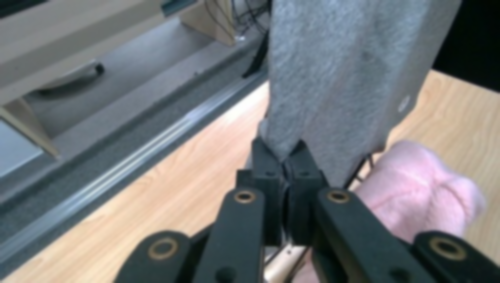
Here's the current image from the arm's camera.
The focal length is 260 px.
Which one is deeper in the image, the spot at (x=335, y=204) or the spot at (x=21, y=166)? The spot at (x=21, y=166).
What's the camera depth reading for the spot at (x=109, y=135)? 124.1 cm.
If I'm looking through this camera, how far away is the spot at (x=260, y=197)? 7.2 cm.
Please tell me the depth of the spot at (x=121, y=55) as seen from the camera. 165.4 cm.
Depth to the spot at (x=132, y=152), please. 116.0 cm.
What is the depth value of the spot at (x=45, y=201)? 105.9 cm.
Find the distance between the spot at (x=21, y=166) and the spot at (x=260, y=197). 145.4 cm.
